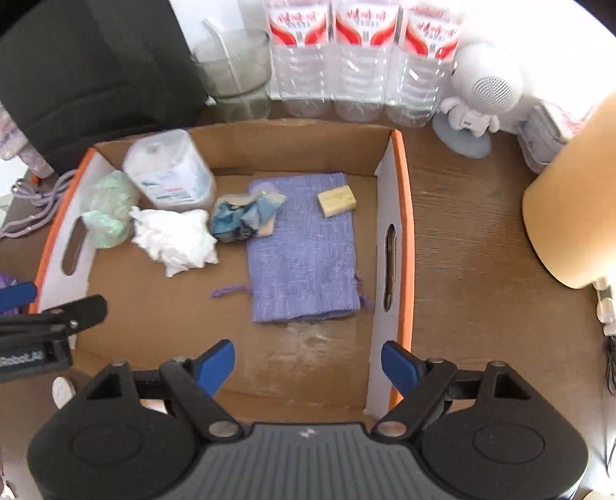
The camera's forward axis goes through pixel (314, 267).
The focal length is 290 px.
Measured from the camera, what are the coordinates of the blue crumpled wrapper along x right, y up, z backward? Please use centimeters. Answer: (-5.8, 5.1, -23.8)
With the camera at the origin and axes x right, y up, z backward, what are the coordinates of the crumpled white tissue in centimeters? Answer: (-11.7, 3.2, -23.4)
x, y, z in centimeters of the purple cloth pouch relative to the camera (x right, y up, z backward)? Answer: (-0.4, 2.2, -24.1)
